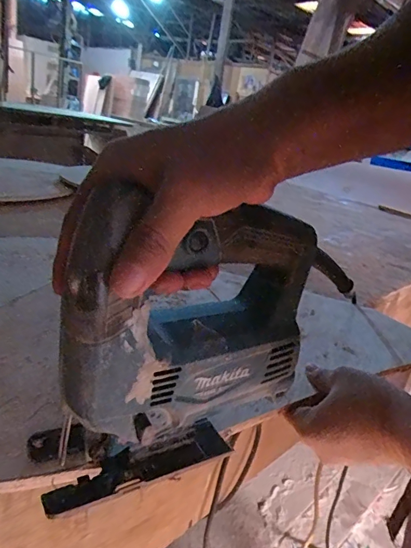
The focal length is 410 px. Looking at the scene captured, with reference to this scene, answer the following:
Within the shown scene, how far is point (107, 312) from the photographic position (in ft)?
0.718

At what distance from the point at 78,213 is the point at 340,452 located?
290mm

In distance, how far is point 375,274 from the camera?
868 mm

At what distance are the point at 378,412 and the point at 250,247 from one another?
0.177 metres

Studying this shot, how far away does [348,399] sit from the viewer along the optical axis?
0.350m

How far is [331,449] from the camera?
35.2 centimetres

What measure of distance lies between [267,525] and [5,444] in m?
1.078

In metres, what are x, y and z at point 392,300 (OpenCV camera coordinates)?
(0.358, 0.050, 0.781)

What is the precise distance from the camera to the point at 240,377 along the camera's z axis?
292 millimetres

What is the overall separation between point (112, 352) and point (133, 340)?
0.044 ft

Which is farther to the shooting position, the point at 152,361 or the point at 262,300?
the point at 262,300

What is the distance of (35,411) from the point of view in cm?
32.4

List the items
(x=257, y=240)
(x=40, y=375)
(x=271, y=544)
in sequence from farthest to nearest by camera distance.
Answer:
(x=271, y=544) → (x=40, y=375) → (x=257, y=240)

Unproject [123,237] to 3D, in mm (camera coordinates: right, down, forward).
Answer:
(-42, -19, 212)

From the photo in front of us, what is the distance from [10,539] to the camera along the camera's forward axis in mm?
305

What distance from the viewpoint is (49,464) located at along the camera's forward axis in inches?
11.01

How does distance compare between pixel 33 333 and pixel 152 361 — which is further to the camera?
pixel 33 333

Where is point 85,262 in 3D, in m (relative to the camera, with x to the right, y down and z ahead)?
(-0.064, -0.006, 0.218)

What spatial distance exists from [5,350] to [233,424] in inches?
8.71

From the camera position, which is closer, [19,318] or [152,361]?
[152,361]

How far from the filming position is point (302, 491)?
1263 millimetres

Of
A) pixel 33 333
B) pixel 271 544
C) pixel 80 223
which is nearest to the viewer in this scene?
pixel 80 223

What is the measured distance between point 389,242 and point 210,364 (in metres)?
1.045
